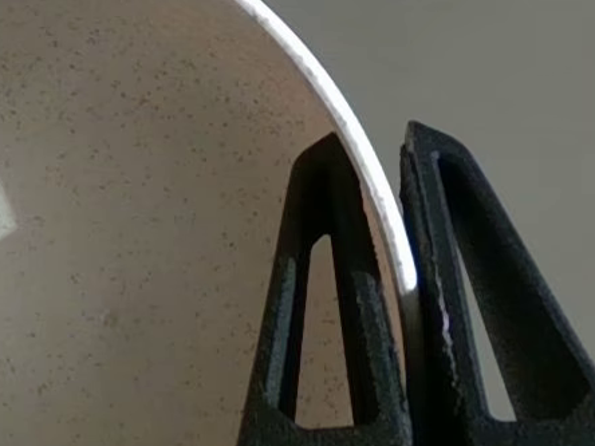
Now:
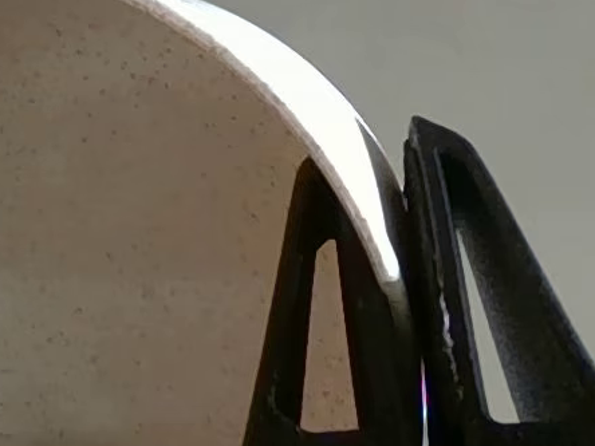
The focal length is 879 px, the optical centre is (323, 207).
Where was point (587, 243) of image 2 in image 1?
[552, 120]
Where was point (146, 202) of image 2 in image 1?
[10, 198]
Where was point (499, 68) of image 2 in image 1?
out of view
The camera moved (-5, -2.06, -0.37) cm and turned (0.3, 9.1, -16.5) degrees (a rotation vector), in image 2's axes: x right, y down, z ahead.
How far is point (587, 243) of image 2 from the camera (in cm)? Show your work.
Same point in image 1: (552, 120)
Lens distortion: small
Without the rotation = (552, 120) rotated by (-0.3, -9.1, 16.5) degrees = (423, 174)
Shift in x = 423 − 587 = -164 px
Pixels from centre = 423 − 323 = 100 px
Depth = (focal length × move right − pixels from centre × move ahead) / shift = (879 × (-5) − 100 × (-0.37)) / (-164) = (-4395 − (-37)) / (-164) = -4358 / (-164) = 26.6 cm
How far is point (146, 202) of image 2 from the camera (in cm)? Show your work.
Same point in image 1: (10, 198)
Lens distortion: small
Without the rotation = (10, 198) rotated by (-0.3, -9.1, 16.5) degrees = (-140, 86)
Shift in x = -140 − 146 = -286 px
Pixels from centre = -140 − 323 = -463 px
Depth = (focal length × move right − pixels from centre × move ahead) / shift = (879 × (-5) − (-463) × (-0.37)) / (-286) = (-4395 − 171.31) / (-286) = -4566.31 / (-286) = 16.0 cm
